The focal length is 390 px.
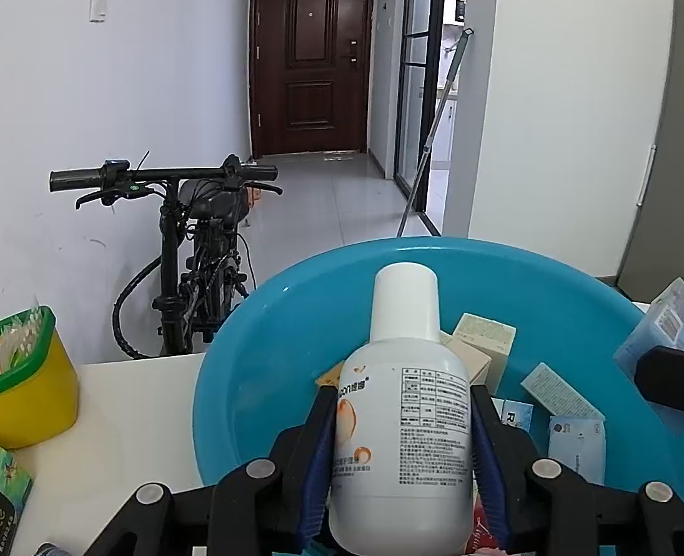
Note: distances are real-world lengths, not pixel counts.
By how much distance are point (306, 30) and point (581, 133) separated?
10.005 ft

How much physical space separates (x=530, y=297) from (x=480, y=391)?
268mm

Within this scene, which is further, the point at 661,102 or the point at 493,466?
the point at 661,102

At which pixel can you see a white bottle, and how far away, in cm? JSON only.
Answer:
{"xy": [403, 424], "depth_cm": 8.8}

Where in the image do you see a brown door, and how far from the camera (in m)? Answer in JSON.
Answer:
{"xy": [314, 55], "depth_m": 3.408}

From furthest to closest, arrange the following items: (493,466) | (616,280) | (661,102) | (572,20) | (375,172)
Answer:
(375,172)
(616,280)
(661,102)
(572,20)
(493,466)

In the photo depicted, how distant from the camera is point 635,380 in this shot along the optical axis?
9.4cm

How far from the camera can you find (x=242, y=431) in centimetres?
20.7

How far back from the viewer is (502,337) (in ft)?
1.012

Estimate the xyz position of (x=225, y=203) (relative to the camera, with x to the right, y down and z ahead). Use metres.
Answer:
(-0.356, -0.223, 1.113)

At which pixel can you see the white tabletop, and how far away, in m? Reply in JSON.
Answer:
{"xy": [140, 405], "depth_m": 0.317}

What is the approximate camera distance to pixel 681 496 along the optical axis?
0.118 m

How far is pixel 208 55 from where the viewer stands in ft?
6.581

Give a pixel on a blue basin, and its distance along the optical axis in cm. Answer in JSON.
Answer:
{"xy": [279, 348], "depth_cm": 28.9}

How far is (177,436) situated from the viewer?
0.948ft

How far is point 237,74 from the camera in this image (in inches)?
116.53

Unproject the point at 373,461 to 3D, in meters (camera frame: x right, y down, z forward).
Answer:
(0.007, 0.044, 0.084)

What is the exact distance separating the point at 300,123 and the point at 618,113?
124.24 inches

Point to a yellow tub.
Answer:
(22, 392)

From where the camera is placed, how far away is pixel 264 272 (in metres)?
2.039

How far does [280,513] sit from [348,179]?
3.391 meters

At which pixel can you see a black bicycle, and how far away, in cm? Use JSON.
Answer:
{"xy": [197, 249], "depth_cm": 118.1}
